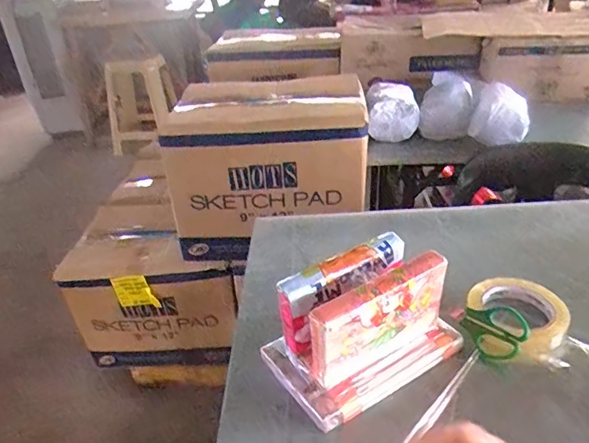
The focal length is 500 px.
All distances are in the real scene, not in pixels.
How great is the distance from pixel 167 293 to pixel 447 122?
91.0 cm

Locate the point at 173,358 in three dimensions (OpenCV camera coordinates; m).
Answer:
(-0.380, 0.429, 1.559)

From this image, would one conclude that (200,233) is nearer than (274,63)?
Yes

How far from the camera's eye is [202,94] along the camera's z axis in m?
1.424

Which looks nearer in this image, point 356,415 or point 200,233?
point 356,415

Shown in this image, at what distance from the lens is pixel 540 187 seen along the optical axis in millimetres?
1261

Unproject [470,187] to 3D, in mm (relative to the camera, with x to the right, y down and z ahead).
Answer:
(441, -84, 1239)

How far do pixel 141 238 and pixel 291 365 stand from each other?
1.072m

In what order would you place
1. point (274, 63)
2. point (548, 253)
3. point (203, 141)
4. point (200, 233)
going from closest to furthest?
1. point (548, 253)
2. point (203, 141)
3. point (200, 233)
4. point (274, 63)

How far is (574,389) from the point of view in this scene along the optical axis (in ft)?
1.599

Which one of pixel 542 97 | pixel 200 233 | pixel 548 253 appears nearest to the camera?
pixel 548 253

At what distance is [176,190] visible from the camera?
4.075ft

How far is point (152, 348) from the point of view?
1.521 metres

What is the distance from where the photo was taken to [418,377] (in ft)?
1.717

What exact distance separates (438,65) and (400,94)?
19.58 inches

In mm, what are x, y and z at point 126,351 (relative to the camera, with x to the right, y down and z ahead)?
(-524, 406, 1547)

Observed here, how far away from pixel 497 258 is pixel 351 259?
279 mm

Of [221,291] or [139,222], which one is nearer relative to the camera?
[221,291]

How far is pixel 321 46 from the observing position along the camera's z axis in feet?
6.957

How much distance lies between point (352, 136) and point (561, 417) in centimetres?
79.0

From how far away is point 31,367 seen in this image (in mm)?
1638

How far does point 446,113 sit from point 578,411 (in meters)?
1.017

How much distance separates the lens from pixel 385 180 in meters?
1.401
